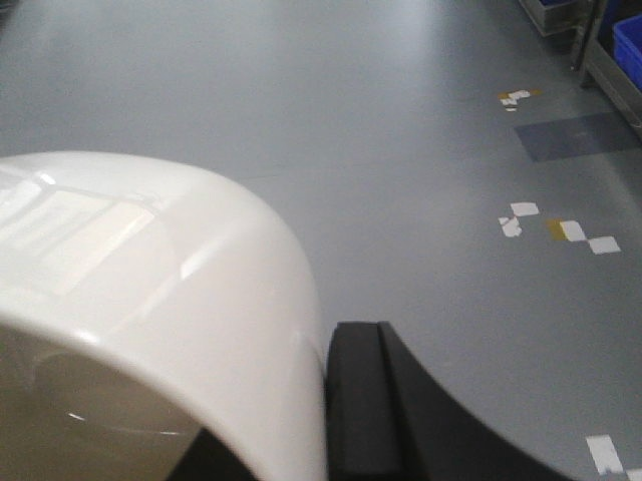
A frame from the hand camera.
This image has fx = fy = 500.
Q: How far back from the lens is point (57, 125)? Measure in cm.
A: 195.2 centimetres.
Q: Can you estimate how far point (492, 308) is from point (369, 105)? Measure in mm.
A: 866 millimetres.
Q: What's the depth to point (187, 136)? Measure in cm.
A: 179.3 centimetres.
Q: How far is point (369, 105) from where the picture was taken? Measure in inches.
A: 69.0 inches.
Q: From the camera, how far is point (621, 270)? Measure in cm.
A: 120.4 centimetres.
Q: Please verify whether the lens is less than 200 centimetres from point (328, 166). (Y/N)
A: Y.
